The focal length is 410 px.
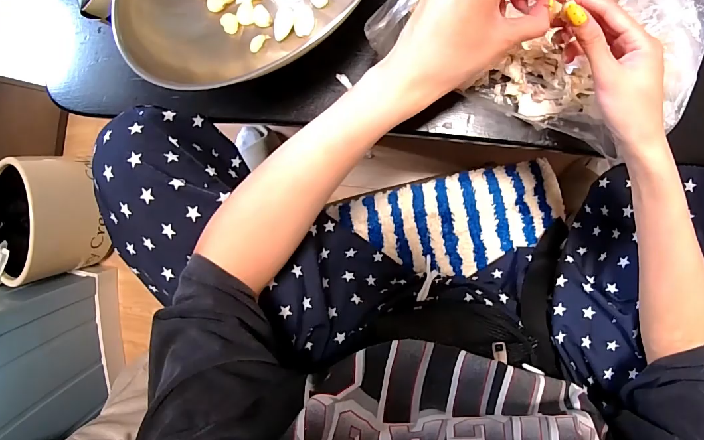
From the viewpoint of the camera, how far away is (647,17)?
0.236 m

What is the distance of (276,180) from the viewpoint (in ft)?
0.876

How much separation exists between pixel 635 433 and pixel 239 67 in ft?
1.506

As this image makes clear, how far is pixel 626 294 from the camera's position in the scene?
320mm

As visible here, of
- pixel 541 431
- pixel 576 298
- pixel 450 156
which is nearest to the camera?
pixel 541 431

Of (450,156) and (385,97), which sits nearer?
(385,97)

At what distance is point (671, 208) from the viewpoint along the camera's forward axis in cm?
22.8

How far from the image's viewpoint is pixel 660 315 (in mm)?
258

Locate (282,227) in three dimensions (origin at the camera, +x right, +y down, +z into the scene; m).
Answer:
(-0.048, 0.005, 0.276)

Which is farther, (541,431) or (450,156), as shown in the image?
(450,156)

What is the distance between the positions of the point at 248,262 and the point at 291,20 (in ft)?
0.717

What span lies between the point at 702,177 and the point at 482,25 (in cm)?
25.8

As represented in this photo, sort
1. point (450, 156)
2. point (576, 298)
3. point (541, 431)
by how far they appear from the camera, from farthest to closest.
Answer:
point (450, 156) → point (576, 298) → point (541, 431)

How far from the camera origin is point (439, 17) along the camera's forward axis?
0.216 meters

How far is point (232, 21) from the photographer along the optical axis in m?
0.355

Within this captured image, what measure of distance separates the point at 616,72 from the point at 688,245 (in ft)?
0.483

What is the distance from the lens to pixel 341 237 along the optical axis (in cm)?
42.0

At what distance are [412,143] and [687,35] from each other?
0.566 metres

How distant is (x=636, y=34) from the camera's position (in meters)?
0.203

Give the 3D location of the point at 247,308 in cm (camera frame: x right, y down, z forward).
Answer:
(-7.9, 6.2, 29.0)

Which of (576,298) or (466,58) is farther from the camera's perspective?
(576,298)

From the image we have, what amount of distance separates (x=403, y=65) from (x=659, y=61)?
0.573 ft

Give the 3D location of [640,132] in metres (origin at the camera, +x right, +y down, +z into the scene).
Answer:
(0.187, -0.065, 0.219)
